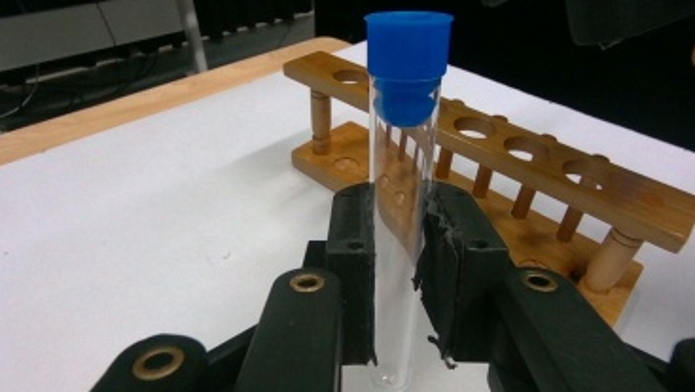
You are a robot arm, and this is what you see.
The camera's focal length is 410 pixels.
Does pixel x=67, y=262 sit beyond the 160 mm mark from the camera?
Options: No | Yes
Yes
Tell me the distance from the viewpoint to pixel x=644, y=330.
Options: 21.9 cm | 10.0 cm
21.9 cm
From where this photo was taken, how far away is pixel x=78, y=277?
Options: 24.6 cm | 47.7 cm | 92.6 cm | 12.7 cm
24.6 cm
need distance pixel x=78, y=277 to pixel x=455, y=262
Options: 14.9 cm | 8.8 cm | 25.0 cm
25.0 cm
